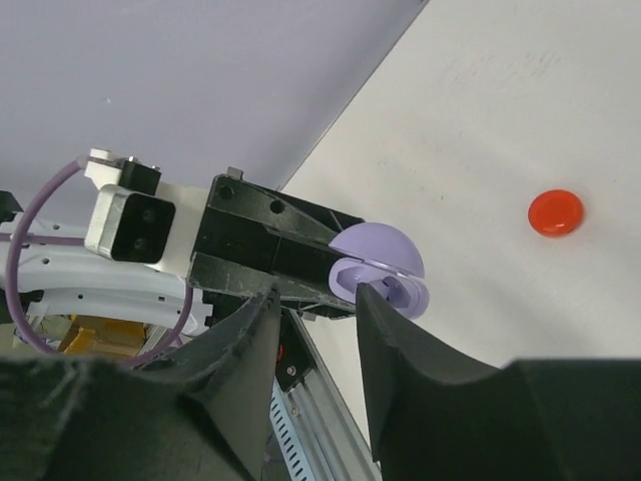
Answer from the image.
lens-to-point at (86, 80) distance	0.580 m
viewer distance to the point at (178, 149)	0.708 m
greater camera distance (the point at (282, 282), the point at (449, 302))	the point at (449, 302)
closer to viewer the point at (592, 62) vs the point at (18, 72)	the point at (592, 62)
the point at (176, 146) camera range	0.702 m
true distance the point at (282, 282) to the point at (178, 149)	0.576 m
